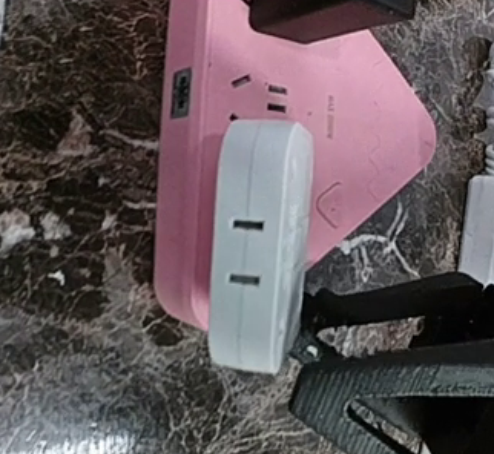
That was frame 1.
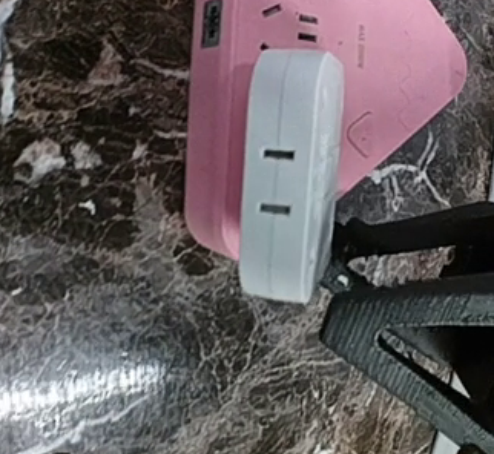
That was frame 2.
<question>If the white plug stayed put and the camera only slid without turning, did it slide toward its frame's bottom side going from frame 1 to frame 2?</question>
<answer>yes</answer>
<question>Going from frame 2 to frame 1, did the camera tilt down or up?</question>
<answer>up</answer>
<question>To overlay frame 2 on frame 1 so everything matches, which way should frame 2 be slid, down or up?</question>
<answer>down</answer>
